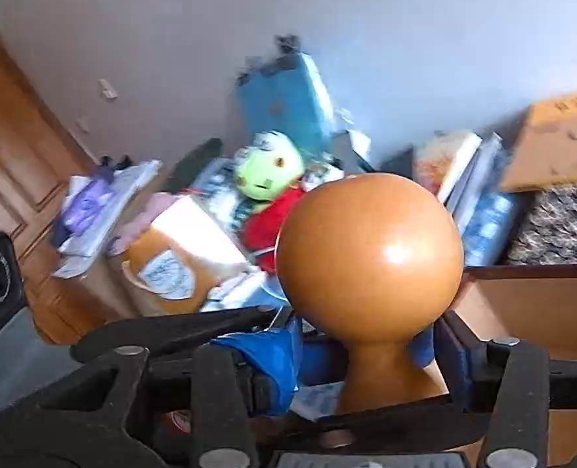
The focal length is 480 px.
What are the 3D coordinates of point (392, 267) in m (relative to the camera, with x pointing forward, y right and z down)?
(0.104, 0.022, 0.007)

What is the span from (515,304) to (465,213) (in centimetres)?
28.1

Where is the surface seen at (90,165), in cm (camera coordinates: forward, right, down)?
(232.6, -101.0, -32.6)

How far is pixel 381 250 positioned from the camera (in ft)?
0.341

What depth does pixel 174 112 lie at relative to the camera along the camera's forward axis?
135.8 cm

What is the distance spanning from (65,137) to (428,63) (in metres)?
2.091

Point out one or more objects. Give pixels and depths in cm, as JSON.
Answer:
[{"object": "green toy", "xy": [269, 168], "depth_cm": 83.9}]

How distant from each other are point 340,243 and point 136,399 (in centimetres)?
5.5

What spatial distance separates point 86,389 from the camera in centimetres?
7.7

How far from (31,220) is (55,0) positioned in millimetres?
1170

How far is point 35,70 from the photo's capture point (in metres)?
2.006

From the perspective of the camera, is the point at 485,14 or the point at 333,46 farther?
the point at 333,46

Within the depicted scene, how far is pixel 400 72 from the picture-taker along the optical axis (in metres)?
0.732

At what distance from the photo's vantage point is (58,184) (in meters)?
2.257

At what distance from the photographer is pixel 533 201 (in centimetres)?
50.3

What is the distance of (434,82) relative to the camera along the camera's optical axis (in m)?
0.705

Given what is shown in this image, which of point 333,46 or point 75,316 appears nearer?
point 333,46

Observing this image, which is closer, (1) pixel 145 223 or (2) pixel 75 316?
(1) pixel 145 223
